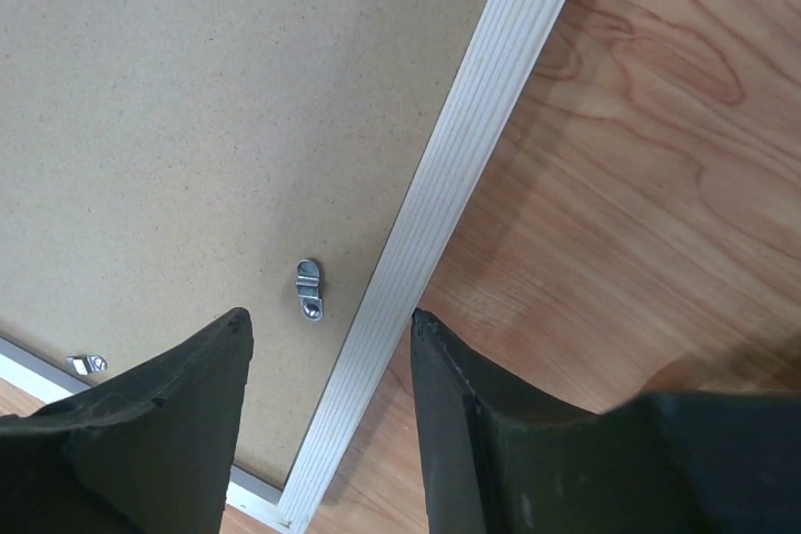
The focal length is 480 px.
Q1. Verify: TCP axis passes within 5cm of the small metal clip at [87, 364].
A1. Nope

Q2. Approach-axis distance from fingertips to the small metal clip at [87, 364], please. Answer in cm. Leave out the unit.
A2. 1.6

